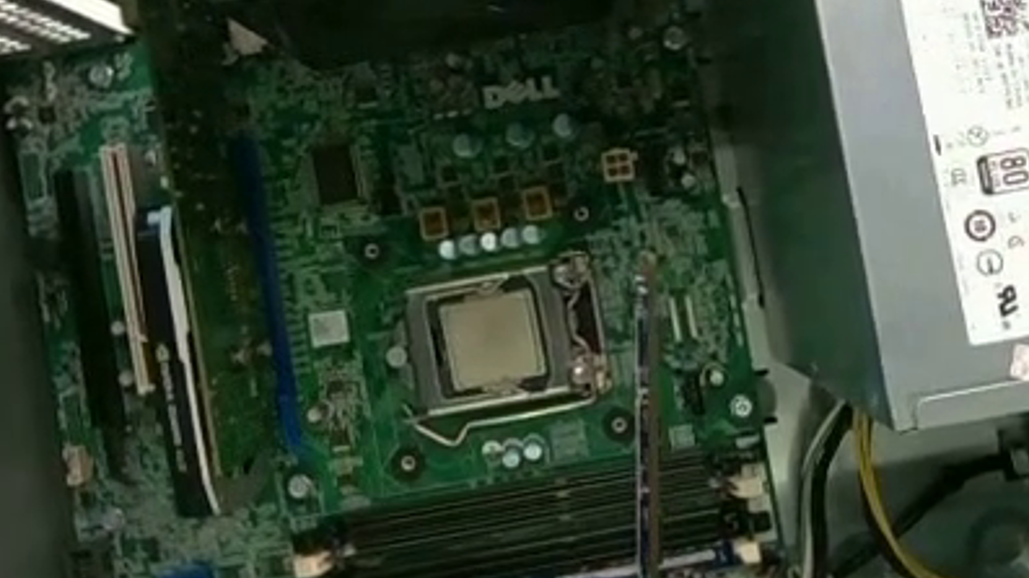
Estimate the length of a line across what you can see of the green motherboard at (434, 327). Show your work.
Physical size ≈ 24.3 cm
Endpoints: (52, 375), (739, 289)
Size in pixels = √((739 − 52)² + (375 − 289)²) = 692 px
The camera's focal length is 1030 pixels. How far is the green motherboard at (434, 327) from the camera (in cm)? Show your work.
Distance from the camera = focal length × physical size ÷ size in pixels = 1030 × 24.3 ÷ 692 = 36.2 cm
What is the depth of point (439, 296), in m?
0.36
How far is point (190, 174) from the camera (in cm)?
30.4
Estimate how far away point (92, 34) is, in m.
0.35
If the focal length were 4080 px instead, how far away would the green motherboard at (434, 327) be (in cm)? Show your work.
Distance from the camera = focal length × physical size ÷ size in pixels = 4080 × 24.3 ÷ 692 = 143.3 cm
